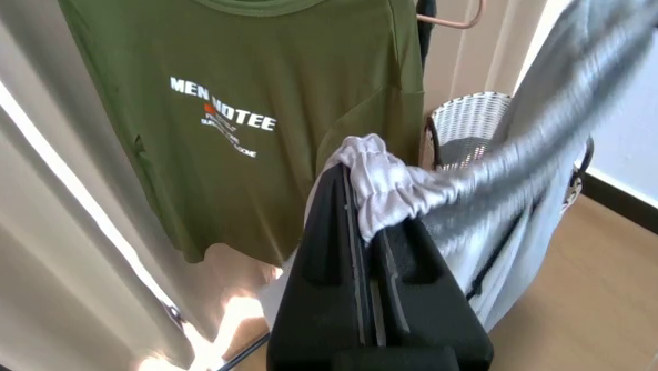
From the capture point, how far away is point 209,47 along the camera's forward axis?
1.256 ft

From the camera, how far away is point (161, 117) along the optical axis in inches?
18.91

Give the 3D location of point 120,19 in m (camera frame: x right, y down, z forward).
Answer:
(-0.230, -0.183, 0.391)

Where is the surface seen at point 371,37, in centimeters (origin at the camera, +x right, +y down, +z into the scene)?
(3.4, -12.1, 29.3)

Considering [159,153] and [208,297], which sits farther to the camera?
[208,297]

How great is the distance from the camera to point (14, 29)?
385mm

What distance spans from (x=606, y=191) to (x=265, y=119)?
4.399 feet

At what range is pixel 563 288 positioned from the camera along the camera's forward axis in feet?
3.43

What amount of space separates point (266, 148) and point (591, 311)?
1.07m

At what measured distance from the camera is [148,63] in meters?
0.43

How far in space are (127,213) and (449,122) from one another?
834mm

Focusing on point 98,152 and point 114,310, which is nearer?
point 98,152

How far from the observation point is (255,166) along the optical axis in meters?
0.48

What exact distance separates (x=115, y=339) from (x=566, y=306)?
1188 millimetres

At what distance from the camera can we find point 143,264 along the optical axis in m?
0.71

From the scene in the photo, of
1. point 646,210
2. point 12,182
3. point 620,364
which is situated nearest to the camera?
point 12,182

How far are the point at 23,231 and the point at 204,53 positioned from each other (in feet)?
1.44

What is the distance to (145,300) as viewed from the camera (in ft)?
2.54

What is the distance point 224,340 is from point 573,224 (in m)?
1.21

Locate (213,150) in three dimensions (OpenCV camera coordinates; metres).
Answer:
(-0.163, -0.049, 0.503)

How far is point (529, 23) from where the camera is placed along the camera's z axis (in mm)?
1175

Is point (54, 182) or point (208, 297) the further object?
point (208, 297)

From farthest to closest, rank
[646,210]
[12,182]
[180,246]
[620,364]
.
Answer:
1. [646,210]
2. [620,364]
3. [180,246]
4. [12,182]
